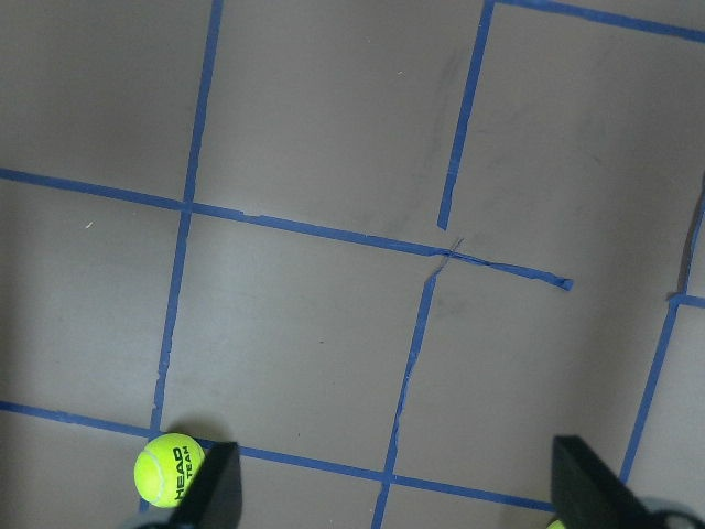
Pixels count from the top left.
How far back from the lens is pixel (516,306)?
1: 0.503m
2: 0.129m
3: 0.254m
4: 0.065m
1
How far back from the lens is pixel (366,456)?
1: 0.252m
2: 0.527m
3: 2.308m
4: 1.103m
2
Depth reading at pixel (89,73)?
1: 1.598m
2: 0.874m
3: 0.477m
3
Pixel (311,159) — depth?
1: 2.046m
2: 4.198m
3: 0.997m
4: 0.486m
4
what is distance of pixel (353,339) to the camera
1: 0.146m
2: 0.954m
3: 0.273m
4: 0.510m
4
